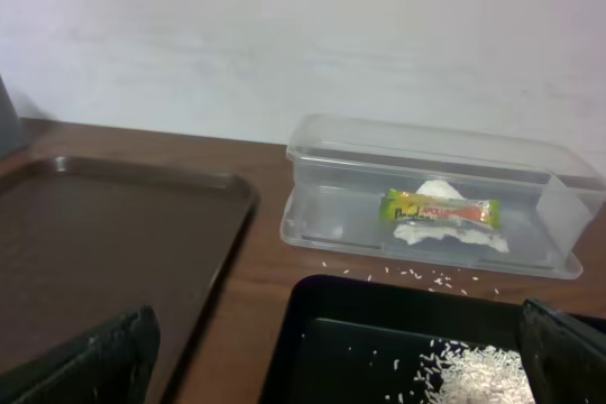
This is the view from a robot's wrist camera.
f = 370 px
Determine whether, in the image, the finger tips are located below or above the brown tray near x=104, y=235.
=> below
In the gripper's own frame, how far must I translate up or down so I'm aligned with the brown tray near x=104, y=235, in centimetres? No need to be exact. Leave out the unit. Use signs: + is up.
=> -12
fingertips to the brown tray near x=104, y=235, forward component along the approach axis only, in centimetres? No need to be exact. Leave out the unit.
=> 25
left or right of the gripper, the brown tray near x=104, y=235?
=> left
